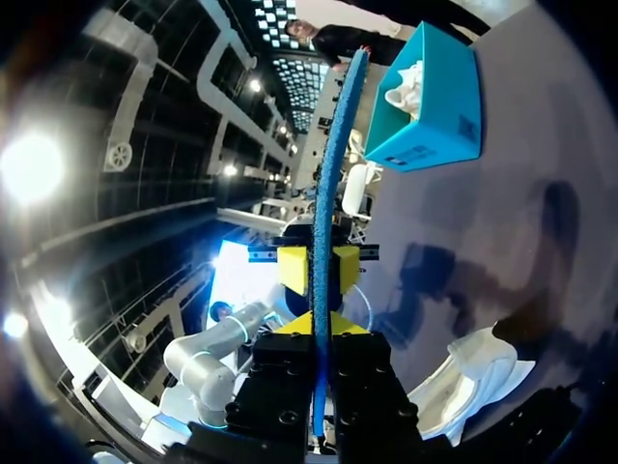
* **foreground pick, the spot at (438, 232) vs the spot at (380, 154):** the spot at (438, 232)
* **measured depth of the spot at (314, 81):** 551 cm
* **measured depth of the spot at (289, 394):** 6 cm
* **direct distance the spot at (451, 252)–the spot at (438, 232):** 7 cm
* **further back: the spot at (405, 214) or the spot at (451, 252):** the spot at (405, 214)
